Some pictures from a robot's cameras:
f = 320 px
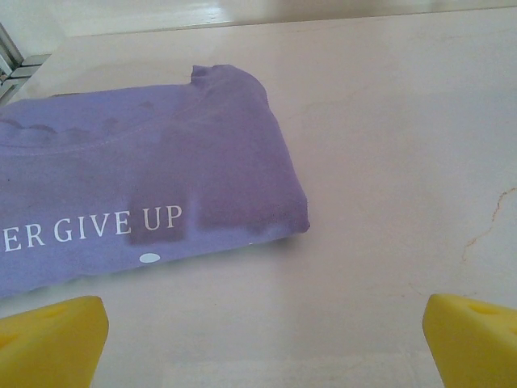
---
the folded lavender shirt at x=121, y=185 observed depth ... 16.7 cm
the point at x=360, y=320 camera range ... 15.5 cm
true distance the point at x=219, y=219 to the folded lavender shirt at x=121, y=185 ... 5.5 cm
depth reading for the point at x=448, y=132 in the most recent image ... 24.1 cm
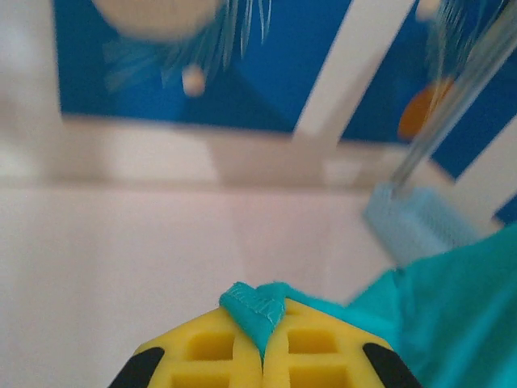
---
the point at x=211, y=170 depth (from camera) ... 64.8 cm
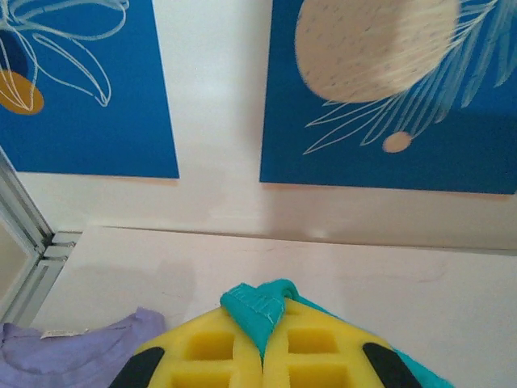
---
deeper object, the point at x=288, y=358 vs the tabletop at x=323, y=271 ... the tabletop at x=323, y=271
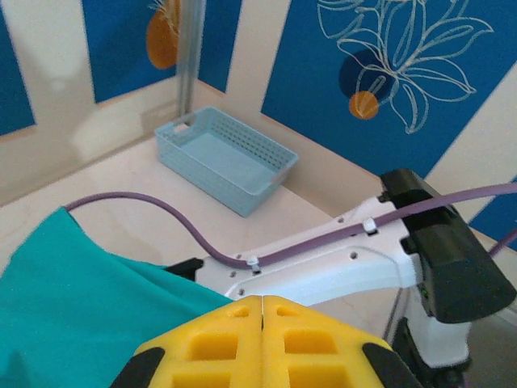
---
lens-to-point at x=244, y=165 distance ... 84.4 cm
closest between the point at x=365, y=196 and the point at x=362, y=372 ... the point at x=362, y=372
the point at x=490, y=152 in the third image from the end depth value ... 70.7 cm
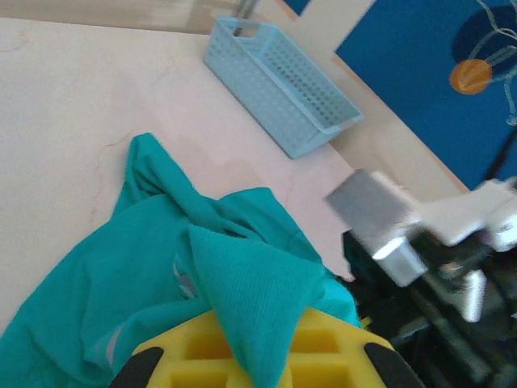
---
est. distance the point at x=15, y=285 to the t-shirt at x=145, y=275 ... 9.9 cm
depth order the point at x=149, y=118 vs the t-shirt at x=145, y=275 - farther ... the point at x=149, y=118
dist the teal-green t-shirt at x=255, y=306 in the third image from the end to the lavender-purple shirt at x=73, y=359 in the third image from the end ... 41.8 cm
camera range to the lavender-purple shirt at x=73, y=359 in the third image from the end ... 38.4 cm
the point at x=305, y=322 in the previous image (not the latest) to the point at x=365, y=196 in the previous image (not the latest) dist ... 73.9 cm
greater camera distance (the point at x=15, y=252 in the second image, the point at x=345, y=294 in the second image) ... the point at x=345, y=294 in the second image
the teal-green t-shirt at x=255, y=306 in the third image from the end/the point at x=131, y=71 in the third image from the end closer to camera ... the teal-green t-shirt at x=255, y=306 in the third image from the end
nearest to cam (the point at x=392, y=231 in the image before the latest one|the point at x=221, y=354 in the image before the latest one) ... the point at x=221, y=354 in the image before the latest one
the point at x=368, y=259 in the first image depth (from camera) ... 17.6 cm
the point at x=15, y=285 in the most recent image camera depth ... 25.1 cm
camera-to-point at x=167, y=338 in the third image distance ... 6.8 cm
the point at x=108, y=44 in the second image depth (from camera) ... 42.9 cm
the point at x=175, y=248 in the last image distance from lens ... 32.5 cm
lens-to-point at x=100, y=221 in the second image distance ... 51.1 cm
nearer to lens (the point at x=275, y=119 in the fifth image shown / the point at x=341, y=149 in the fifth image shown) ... the point at x=275, y=119 in the fifth image shown
